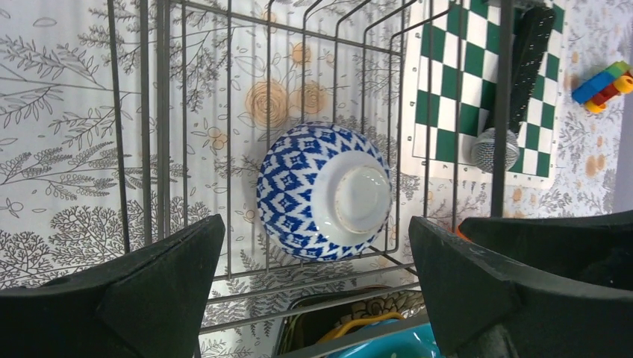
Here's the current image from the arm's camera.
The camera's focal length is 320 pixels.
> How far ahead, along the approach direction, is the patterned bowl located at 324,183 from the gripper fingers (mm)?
57
